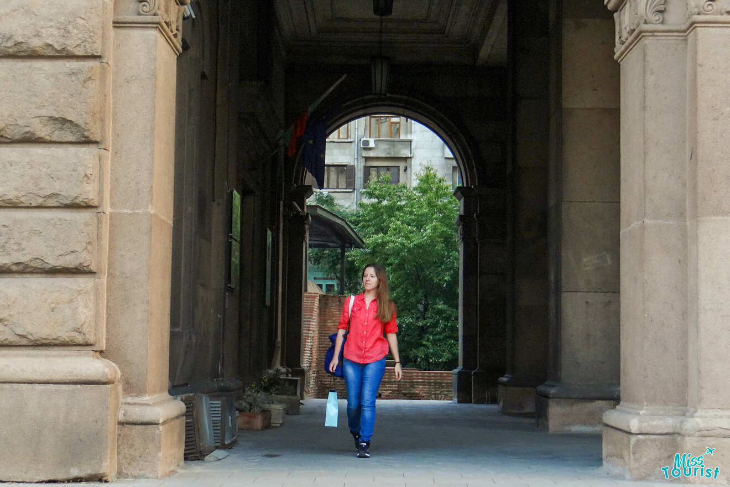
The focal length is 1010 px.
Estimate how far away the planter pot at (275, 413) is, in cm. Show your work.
Edges: (275, 403), (275, 427)
Real size ≈ 28.1 cm
Size in pixels = 427 - 403 = 24 px
Distance = focal length · real size / size in pixels = 1010 · 28.1 / 24 = 1182.5 cm
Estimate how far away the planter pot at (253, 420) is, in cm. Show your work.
Edges: (237, 422), (270, 420)
Real size ≈ 37.4 cm
Size in pixels = √((270 - 237)² + (422 - 420)²) = 33 px
Distance = focal length · real size / size in pixels = 1010 · 37.4 / 33 = 1144.7 cm
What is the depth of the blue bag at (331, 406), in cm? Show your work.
Edges: (333, 390), (330, 427)
Real size ≈ 30.6 cm
Size in pixels = √((333 - 330)² + (427 - 390)²) = 37 px
Distance = focal length · real size / size in pixels = 1010 · 30.6 / 37 = 835.3 cm
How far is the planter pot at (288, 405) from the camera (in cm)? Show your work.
Edges: (275, 401), (300, 401)
Real size ≈ 35.7 cm
Size in pixels = 300 - 275 = 25 px
Distance = focal length · real size / size in pixels = 1010 · 35.7 / 25 = 1442.3 cm
